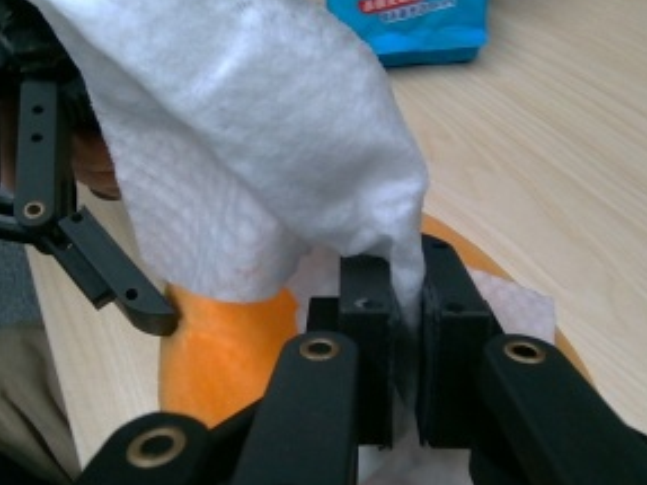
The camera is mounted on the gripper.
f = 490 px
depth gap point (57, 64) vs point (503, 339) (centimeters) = 9.0
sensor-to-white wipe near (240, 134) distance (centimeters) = 7.7
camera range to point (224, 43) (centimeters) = 7.3
